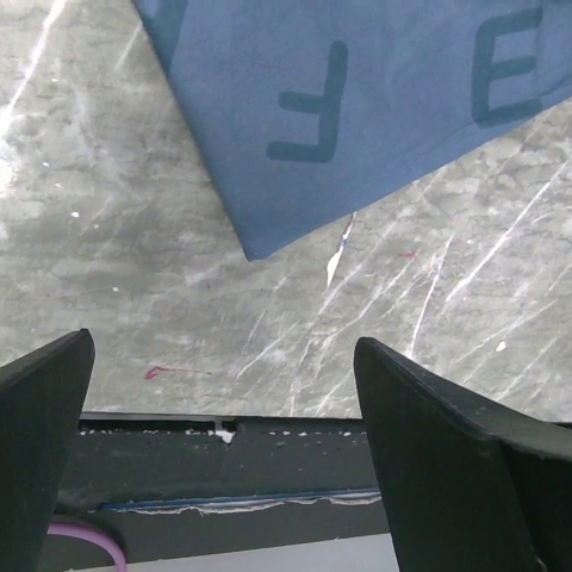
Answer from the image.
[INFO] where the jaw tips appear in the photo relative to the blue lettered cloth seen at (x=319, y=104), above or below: below
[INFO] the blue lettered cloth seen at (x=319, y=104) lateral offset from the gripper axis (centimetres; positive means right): +4.3
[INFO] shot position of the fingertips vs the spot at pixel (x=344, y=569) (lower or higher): higher
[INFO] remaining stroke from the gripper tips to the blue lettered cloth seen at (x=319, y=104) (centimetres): 13.4
